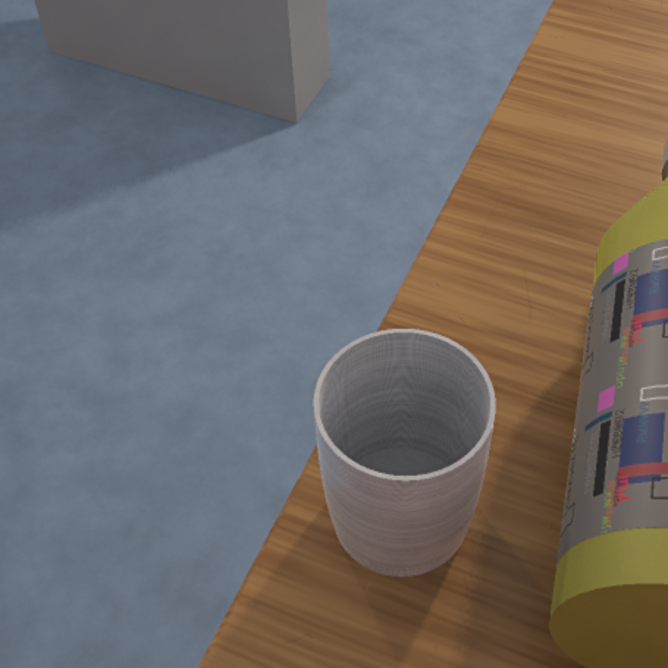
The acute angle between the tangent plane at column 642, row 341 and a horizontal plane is 37°.
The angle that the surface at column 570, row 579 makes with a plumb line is 22°.
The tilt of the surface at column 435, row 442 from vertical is 5°.
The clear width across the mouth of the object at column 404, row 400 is 5 centimeters.
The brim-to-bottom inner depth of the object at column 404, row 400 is 6 centimeters.
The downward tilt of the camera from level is 53°.
